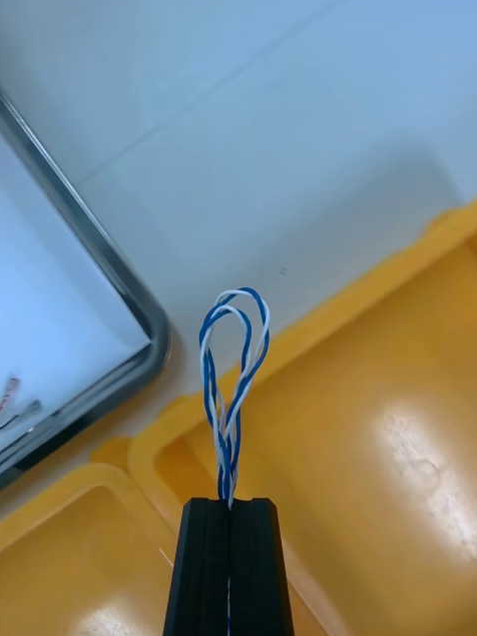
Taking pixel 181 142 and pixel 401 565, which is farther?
pixel 401 565

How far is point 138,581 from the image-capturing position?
0.31m

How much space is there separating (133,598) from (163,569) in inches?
1.37

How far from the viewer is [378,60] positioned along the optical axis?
28.8cm

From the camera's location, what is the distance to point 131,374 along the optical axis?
276 millimetres

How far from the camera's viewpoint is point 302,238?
29.8 cm

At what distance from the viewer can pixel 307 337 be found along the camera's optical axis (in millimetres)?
233

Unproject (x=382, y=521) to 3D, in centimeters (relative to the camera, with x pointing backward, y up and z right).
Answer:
(-31.6, -16.3, 11.5)

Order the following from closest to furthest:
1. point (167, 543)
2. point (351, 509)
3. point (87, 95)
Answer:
1. point (167, 543)
2. point (87, 95)
3. point (351, 509)

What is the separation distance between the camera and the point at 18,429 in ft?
0.98

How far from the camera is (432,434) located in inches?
12.27

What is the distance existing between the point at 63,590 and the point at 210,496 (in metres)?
0.15

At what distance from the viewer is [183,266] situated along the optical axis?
11.72 inches

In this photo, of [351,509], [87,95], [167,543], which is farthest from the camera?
[351,509]

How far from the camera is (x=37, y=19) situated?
0.28 metres

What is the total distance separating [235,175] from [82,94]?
126 millimetres

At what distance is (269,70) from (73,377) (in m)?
0.27

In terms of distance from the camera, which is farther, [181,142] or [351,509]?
[351,509]

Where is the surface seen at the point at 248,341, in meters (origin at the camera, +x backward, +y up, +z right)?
(-0.296, -0.017, 0.007)

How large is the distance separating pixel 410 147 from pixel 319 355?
0.555ft

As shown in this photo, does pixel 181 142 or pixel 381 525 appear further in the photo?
pixel 381 525

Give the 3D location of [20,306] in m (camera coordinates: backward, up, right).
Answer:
(-0.292, 0.008, -0.164)

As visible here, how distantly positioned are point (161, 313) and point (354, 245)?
15.2 cm
